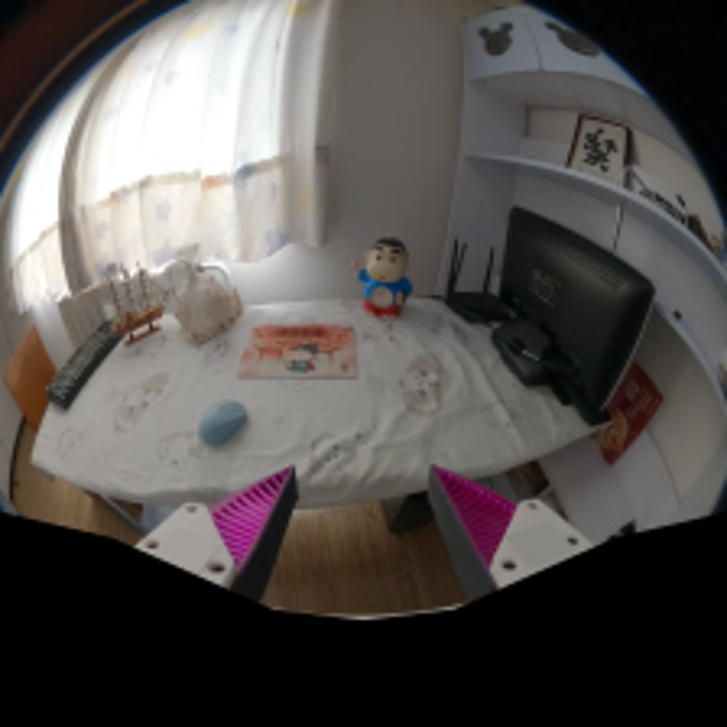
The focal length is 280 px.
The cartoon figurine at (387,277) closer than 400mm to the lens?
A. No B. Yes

A

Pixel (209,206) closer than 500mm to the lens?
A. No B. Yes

A

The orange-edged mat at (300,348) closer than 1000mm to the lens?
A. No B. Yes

B

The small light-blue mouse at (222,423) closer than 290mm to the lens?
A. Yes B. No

B

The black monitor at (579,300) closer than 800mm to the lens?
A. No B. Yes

B

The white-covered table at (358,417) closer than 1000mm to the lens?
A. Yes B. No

A

